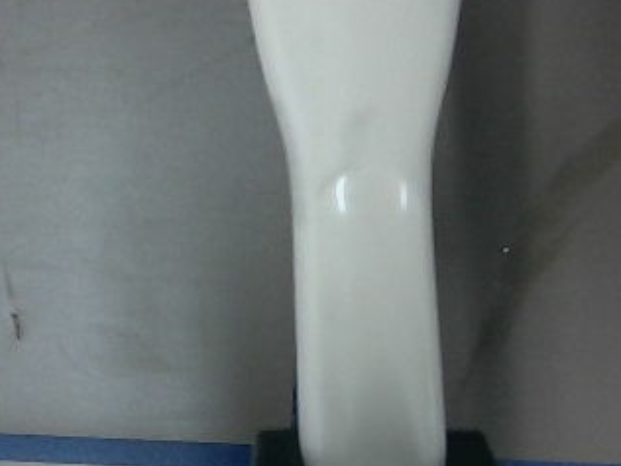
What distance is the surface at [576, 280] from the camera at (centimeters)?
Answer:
31.5 cm
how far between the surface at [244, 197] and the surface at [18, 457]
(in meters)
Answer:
0.123 m
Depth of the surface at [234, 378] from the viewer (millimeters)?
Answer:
322 mm
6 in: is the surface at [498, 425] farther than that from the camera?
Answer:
Yes
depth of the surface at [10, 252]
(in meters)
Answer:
0.315 m
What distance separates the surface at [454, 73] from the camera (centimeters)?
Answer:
30.2 cm
